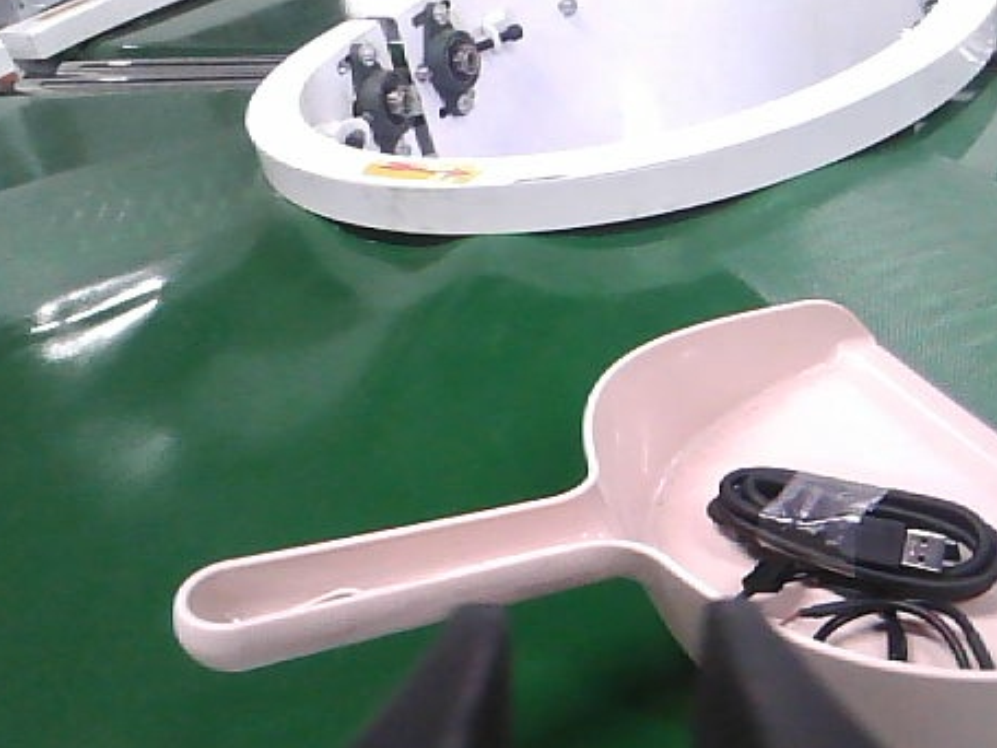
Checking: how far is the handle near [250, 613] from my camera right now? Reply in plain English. Roughly 28.3 centimetres.
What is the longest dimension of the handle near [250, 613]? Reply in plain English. I'd guess 12.3 centimetres.
